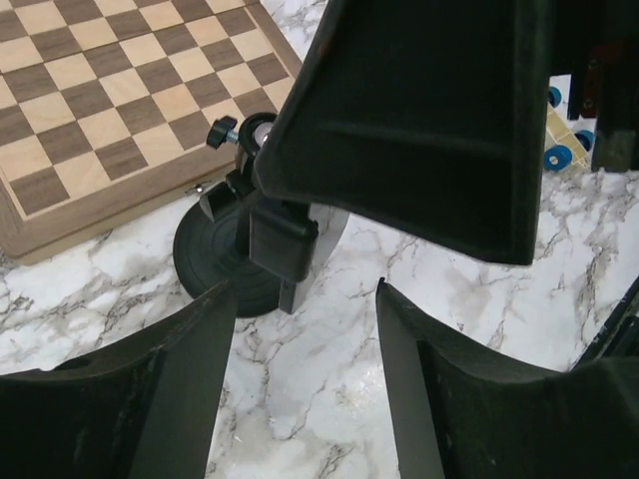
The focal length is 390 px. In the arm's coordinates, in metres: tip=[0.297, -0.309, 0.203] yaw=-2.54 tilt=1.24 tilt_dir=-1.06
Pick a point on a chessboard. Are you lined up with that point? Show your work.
Chessboard: at (116, 87)
Where the gripper would land if it went straight down: (288, 313)
Error right in the image ≈ -0.134 m
Error up in the image ≈ 0.202 m
Image right, in the arm's axes = (cos(yaw), sin(yaw)) = (cos(-2.54), sin(-2.54)) = (-0.824, -0.566)
Image up, in the arm's axes = (-sin(yaw), cos(yaw)) = (0.566, -0.824)
Move = error right · image right + error up · image up = -0.134 · (-0.824, -0.566) + 0.202 · (0.566, -0.824) = (0.225, -0.091) m
Target = tip + move = (0.297, -0.309) + (0.225, -0.091) = (0.522, -0.400) m
Distance to move = √(0.225² + (-0.091)²) = 0.243 m
Lined up (within 0.02 m)? 0.243 ≥ 0.02, so no
